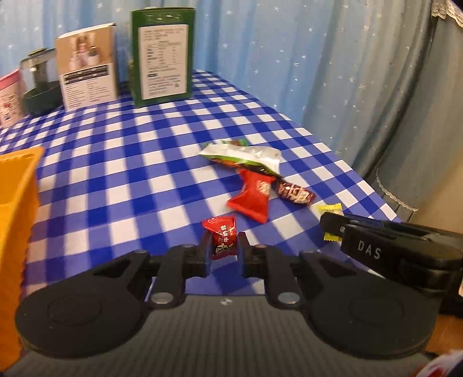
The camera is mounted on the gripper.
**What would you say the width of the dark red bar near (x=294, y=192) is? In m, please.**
Just about 0.022 metres.

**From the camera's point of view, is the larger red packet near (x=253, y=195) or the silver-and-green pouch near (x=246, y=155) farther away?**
The silver-and-green pouch is farther.

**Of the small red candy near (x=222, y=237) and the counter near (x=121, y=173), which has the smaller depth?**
The closer one is the small red candy.

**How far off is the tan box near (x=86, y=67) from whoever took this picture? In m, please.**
Roughly 0.352 metres.

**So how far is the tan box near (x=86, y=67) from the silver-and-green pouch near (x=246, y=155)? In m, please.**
Straight line: 0.405 metres.

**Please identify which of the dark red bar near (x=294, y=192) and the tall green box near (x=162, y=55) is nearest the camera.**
Pretty sure it's the dark red bar.

